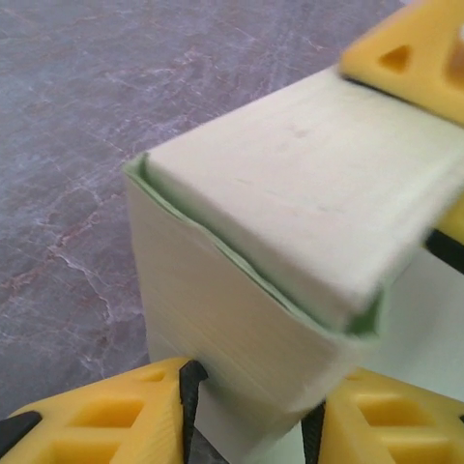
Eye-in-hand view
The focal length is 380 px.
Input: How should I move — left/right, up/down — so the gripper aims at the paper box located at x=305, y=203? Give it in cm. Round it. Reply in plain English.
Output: About 1 cm to the right and 5 cm up.
